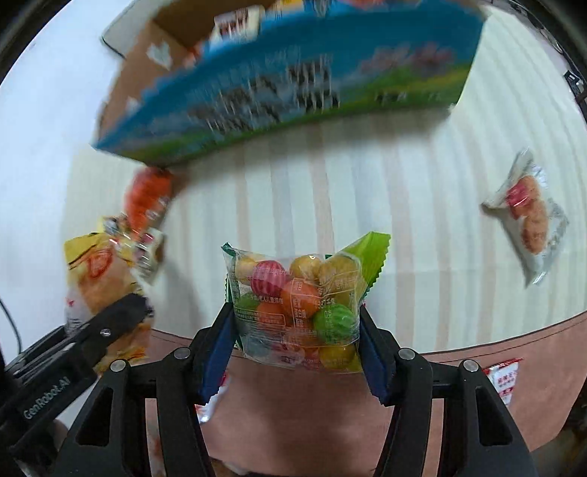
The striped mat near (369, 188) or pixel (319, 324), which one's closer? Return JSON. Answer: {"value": "pixel (319, 324)"}
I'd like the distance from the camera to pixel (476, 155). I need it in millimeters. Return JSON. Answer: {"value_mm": 142}
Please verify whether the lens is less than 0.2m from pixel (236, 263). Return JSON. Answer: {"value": true}
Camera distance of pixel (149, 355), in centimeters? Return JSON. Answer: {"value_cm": 26.5}
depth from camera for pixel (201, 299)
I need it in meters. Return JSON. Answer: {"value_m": 0.228}
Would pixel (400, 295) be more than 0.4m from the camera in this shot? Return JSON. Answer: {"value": false}
